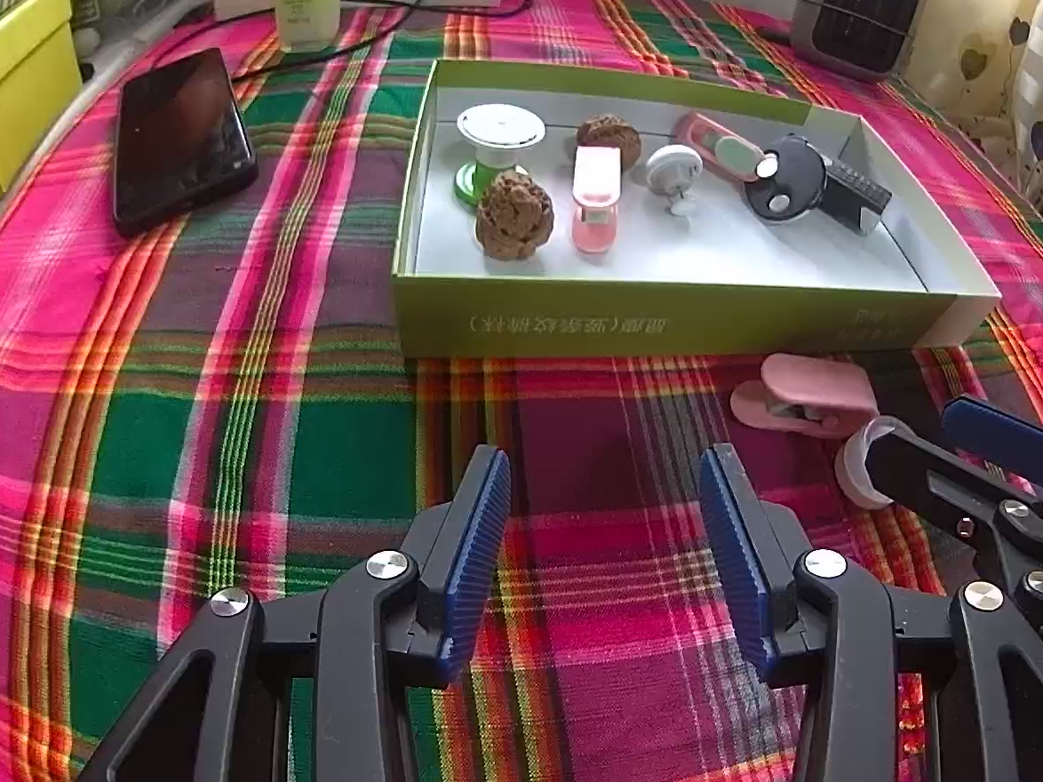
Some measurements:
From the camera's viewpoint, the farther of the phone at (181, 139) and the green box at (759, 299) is the phone.
